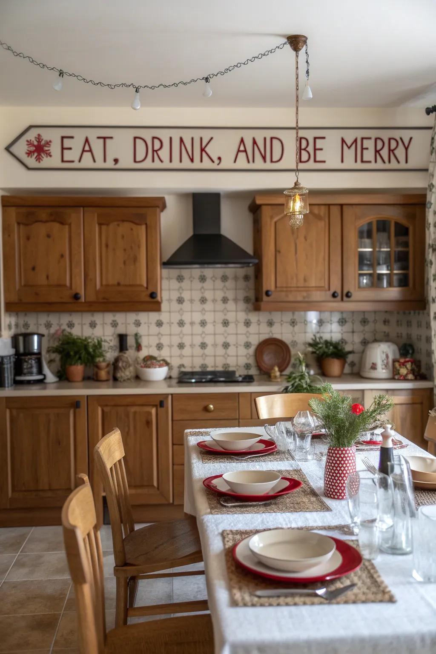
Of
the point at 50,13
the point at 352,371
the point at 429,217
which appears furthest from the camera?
the point at 352,371

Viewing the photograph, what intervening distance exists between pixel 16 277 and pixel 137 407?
1.16 m

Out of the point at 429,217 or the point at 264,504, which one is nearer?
the point at 264,504

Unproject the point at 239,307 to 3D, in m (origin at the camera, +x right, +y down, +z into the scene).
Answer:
(0.16, -0.15, 4.19)

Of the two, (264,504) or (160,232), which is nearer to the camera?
(264,504)

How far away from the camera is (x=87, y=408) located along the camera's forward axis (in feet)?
11.7

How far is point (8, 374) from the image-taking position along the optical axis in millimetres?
3693

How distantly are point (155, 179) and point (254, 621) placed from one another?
3.12m

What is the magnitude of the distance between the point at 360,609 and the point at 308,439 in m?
1.02

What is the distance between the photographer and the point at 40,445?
3.58 metres

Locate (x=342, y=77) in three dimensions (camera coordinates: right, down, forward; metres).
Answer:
(0.72, -1.44, 3.28)

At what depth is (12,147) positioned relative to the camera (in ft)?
12.0

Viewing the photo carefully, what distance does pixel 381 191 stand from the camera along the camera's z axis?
13.0ft

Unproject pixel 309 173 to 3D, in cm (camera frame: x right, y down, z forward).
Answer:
(61, -103, 380)

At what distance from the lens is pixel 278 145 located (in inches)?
148

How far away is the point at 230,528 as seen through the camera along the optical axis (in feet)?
4.90

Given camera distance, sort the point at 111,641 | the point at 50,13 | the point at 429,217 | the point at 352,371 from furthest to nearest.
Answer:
the point at 352,371, the point at 429,217, the point at 50,13, the point at 111,641

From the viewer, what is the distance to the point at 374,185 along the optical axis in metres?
3.83

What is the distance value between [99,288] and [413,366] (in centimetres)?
216

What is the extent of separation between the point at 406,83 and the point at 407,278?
122cm

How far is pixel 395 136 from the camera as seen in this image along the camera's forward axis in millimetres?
3816

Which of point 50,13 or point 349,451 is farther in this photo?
point 50,13

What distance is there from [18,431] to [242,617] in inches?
111
